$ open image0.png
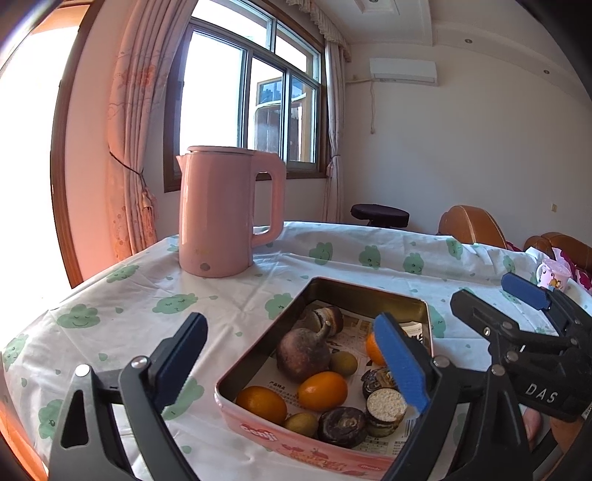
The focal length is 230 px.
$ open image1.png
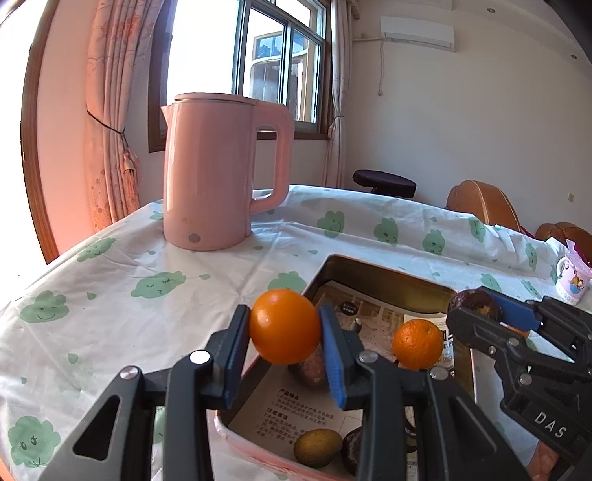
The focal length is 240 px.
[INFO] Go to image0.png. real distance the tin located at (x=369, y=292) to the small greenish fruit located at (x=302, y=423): 0.18 meters
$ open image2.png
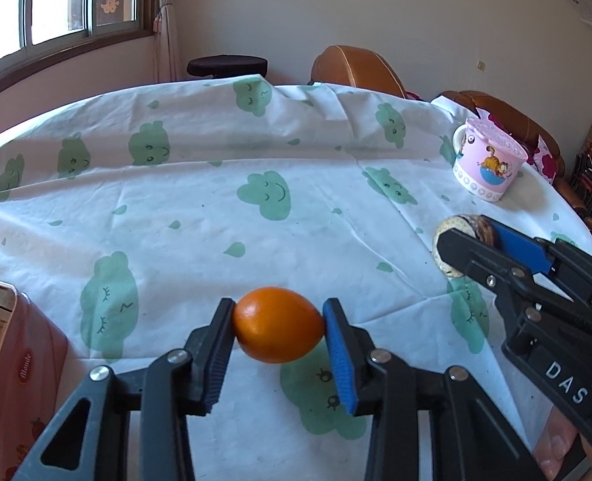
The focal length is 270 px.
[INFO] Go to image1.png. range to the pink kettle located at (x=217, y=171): 0.29 meters
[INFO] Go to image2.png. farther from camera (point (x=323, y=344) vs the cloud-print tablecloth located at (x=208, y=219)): the cloud-print tablecloth located at (x=208, y=219)
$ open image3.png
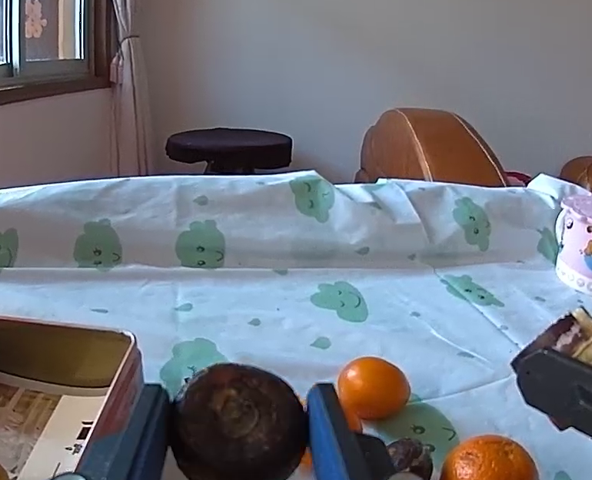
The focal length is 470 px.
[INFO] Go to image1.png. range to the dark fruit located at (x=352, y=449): 0.10 meters
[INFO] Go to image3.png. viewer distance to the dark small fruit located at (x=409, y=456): 0.18 meters
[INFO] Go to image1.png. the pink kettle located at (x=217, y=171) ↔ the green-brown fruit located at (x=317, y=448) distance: 0.30 meters
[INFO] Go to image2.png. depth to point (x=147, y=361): 0.11 meters
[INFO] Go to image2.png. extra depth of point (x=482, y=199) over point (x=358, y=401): 0.22 meters
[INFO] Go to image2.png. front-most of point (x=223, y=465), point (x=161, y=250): point (x=223, y=465)
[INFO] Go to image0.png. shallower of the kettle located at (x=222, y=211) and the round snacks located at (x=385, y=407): the round snacks
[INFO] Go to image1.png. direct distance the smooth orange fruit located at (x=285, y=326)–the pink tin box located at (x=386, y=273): 0.16 meters
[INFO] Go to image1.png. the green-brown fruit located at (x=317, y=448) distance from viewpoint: 0.09 meters
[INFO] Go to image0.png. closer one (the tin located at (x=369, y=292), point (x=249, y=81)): the tin located at (x=369, y=292)
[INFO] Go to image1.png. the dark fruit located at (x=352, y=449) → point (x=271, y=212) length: 0.37 meters
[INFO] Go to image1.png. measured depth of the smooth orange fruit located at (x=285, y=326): 0.10 meters
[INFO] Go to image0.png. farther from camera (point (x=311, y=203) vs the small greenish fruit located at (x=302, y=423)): point (x=311, y=203)
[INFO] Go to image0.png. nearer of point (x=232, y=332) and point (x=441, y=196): point (x=232, y=332)
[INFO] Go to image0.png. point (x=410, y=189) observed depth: 2.19 meters
